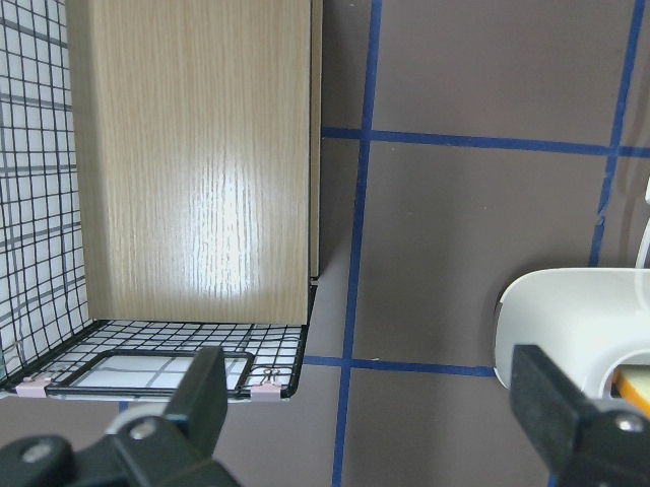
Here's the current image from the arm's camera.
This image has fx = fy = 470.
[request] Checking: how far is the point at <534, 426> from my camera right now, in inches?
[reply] Approximately 5.0 inches
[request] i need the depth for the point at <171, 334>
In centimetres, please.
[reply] Approximately 41.8 centimetres
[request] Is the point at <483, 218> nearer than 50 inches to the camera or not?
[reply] Yes
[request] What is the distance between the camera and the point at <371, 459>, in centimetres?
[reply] Approximately 51.3 centimetres
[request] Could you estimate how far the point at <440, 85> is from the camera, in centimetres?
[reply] Approximately 46.0 centimetres
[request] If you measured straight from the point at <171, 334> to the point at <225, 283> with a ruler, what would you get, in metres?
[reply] Approximately 0.066 metres
